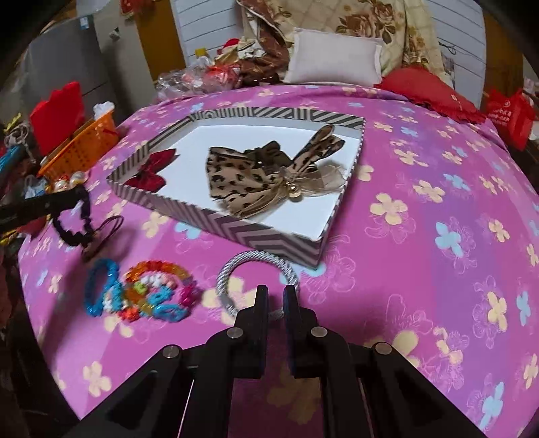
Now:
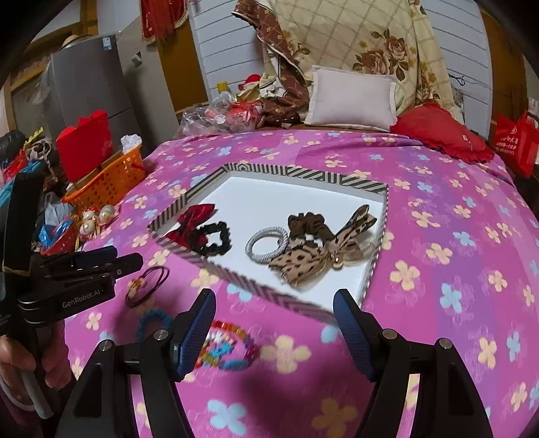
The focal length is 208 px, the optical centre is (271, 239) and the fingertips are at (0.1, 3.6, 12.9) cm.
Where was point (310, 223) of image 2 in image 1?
[262, 151]
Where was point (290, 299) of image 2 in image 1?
[235, 224]
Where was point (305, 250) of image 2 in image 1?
[254, 178]
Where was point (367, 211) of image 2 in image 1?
[332, 132]
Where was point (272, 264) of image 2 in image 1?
[214, 195]
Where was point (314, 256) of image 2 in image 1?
[266, 184]
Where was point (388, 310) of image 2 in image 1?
[369, 245]
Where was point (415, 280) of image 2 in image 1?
[402, 214]
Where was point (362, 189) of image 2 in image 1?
[335, 124]
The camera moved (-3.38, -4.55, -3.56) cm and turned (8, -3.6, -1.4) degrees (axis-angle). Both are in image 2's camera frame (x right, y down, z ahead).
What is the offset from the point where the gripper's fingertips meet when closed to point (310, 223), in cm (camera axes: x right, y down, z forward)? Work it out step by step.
Match in image 1: (262, 151)
Lens distortion: too large to triangulate
Depth by eye ≈ 25.9 cm
Right of the camera = (x - centre x) * depth / focal length = (310 - 271) * 25.9 / 208 = 4.9 cm
Down from the camera = (y - centre y) * depth / focal length = (223 - 239) * 25.9 / 208 = -2.0 cm
From the fingertips = (right, down, depth) - fingertips = (4.9, -2.0, 25.9) - (0.1, 3.6, 12.9) = (4.8, -5.6, 13.0) cm
Is that point where the fingertips would close? no
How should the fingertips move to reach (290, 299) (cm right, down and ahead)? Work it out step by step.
Match in image 1: (235, 224)
Lens distortion: small
Without the rotation = (235, 224) rotated by (-8, 3.6, 1.4) degrees = (248, 252)
Shift in y = 252 - 299 = -47 px
Pixels from centre = 252 - 239 = 13 px
Depth = (focal length * move down - pixels from centre * move ahead) / shift = (208 * (-4.55) - 13 * (-3.56)) / (-47) = (-946.4 - (-46.28)) / (-47) = -900.12 / (-47) = 19.2 cm
Right of the camera ≈ 1.8 cm
Down from the camera ≈ 5.7 cm
From the fingertips = (right, down, depth) - fingertips = (1.8, 5.7, 19.2) - (0.1, 3.6, 12.9) = (1.7, 2.1, 6.3) cm
Is that point where the fingertips would close? no
